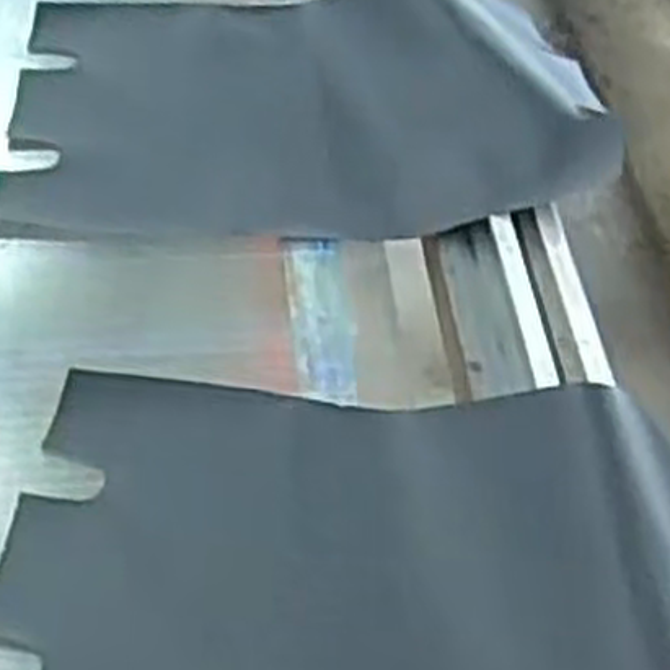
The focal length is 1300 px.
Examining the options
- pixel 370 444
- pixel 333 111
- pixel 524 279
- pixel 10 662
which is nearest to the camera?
pixel 10 662

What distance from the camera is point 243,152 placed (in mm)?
1061

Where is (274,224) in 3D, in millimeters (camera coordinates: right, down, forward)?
(-47, -87, 1017)

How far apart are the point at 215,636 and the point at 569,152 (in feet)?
1.518

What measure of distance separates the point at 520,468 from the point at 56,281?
1.195 ft

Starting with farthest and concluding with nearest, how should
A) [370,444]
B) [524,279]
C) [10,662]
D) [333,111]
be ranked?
[333,111], [524,279], [370,444], [10,662]

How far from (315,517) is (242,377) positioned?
0.123 m

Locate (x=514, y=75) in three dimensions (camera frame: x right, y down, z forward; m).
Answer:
(0.147, -0.213, 1.065)

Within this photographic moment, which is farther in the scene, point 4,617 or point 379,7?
point 379,7

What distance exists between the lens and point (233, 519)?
80.4 cm

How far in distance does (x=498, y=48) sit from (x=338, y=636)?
536 mm

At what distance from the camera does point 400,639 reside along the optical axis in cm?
76.2

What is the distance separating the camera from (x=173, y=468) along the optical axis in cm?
82.3

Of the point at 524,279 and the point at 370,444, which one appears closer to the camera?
the point at 370,444

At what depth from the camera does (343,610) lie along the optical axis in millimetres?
774

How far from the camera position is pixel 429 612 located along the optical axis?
77.0 centimetres

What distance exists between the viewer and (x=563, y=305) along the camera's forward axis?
3.101 feet

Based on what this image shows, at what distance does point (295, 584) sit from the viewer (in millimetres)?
784

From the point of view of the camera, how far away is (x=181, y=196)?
1.035 meters

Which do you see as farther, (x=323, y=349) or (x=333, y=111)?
(x=333, y=111)

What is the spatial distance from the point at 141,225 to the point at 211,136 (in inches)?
4.84

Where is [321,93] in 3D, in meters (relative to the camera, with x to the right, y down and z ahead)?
(-0.011, -0.203, 1.084)
